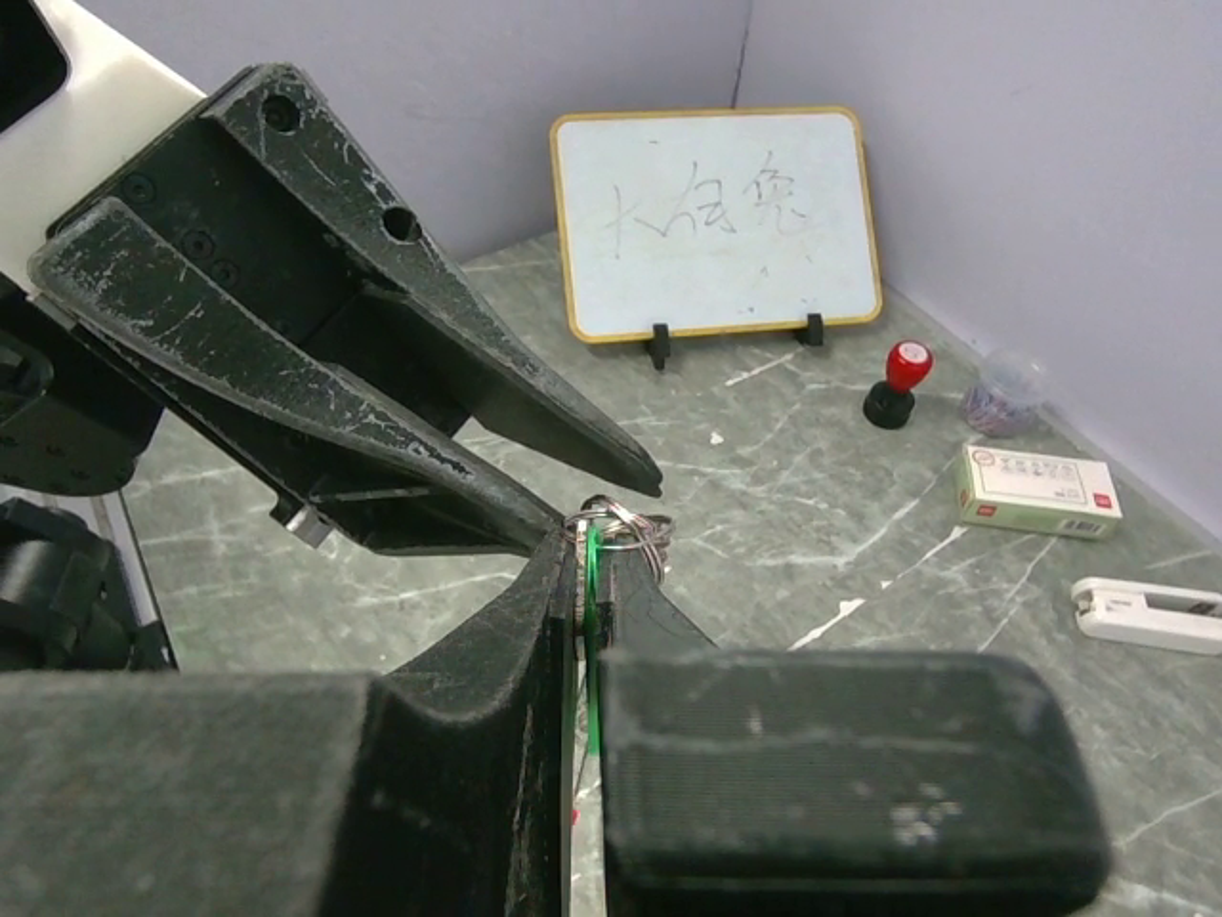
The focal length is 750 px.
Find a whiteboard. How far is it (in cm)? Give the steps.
Position in the image: (707, 220)
Edge pixels: (559, 230), (870, 207)
Apparent span = √((870 - 559)² + (230 - 207)²) = 312 px
True span ≈ 29.9 cm
Depth = focal length × true span / apparent span = 750 × 29.9 / 312 = 71.9 cm
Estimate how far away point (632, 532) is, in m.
0.15
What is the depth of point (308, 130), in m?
0.16
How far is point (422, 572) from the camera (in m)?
0.55
